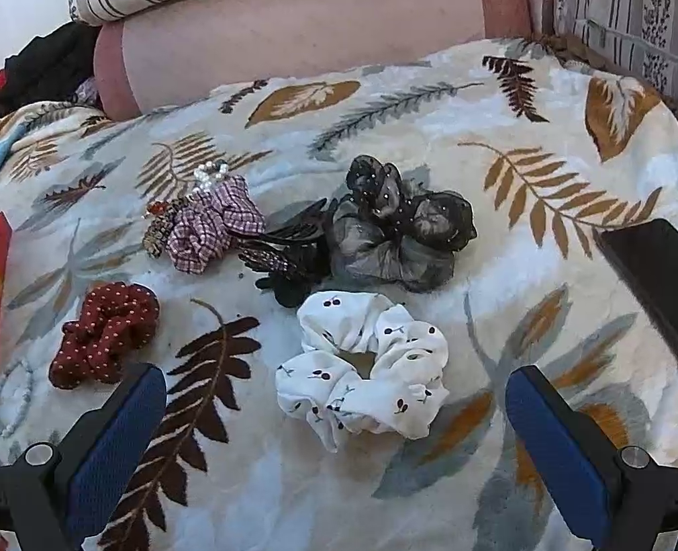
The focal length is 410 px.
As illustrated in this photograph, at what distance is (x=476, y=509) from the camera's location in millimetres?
163

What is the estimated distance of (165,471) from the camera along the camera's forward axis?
0.193m

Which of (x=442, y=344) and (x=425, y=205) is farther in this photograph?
(x=425, y=205)

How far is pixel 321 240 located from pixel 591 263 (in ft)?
0.611

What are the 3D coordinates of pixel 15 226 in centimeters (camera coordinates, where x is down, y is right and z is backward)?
(-5.5, -42.2, -41.4)

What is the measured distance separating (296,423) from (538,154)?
31.3cm

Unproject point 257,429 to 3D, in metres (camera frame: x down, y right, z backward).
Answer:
(0.083, -0.043, -0.208)

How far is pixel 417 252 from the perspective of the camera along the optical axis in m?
0.244

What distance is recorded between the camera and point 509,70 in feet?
1.567

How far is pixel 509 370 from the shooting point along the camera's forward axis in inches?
8.15

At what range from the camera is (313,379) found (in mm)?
181

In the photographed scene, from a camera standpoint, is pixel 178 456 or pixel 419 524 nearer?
pixel 419 524

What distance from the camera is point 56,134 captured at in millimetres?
606

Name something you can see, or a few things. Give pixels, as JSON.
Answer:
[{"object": "white scrunchie", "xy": [364, 373]}]

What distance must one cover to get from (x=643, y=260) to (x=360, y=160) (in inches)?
8.38

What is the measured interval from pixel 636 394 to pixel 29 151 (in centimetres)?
87.7

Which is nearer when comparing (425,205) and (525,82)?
(425,205)

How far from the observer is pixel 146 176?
0.431 metres
